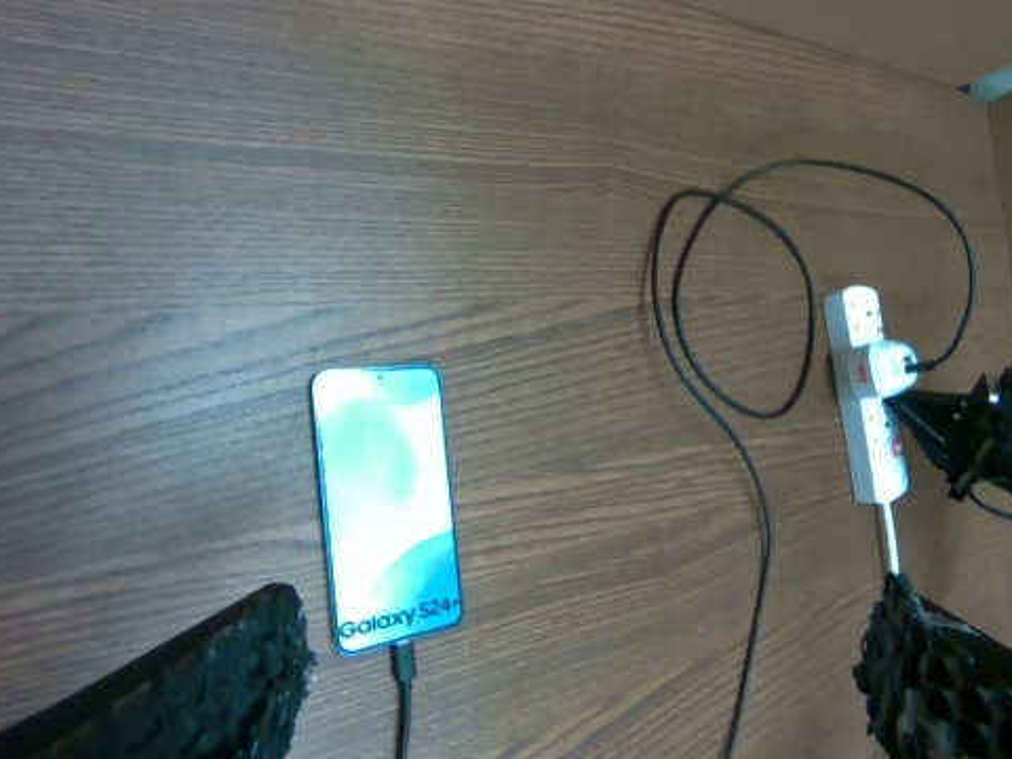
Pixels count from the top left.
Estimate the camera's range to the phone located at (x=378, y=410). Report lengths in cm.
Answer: The z-distance from the camera to the phone located at (x=378, y=410) is 40 centimeters.
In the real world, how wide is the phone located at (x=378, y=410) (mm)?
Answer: The physical width of the phone located at (x=378, y=410) comes out to 72 millimeters.
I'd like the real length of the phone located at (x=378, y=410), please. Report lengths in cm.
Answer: In the real world, the longest dimension of the phone located at (x=378, y=410) is about 16 centimeters.
